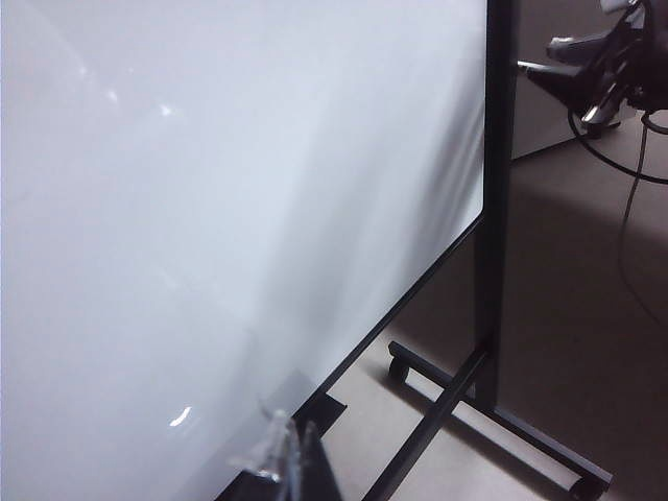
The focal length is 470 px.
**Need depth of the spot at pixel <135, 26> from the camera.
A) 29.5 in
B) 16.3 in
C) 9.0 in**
C

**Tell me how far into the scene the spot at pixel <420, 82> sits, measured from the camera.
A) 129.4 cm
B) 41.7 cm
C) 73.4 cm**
B

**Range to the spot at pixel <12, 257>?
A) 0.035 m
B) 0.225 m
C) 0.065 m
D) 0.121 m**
B

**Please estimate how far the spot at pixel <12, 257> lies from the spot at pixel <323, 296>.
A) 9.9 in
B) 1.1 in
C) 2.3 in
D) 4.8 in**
A

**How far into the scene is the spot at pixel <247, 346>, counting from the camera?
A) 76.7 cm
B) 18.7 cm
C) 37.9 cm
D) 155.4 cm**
C

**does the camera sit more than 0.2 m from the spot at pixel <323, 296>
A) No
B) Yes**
B

